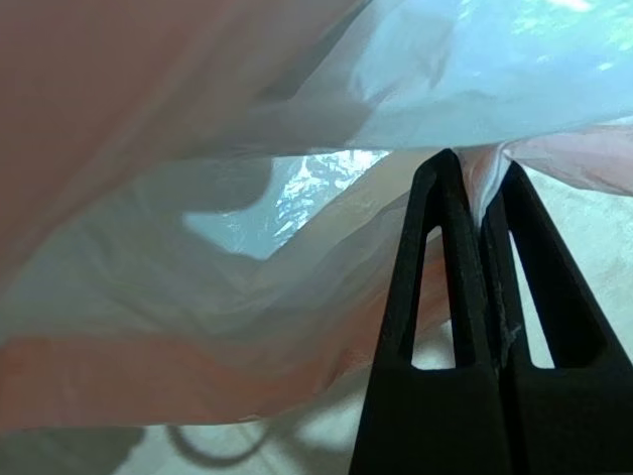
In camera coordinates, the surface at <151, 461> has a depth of 0.414 m.
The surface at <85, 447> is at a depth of 0.406 m.
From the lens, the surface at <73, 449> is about 0.405 m away.
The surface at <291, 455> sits 0.428 m from the camera.
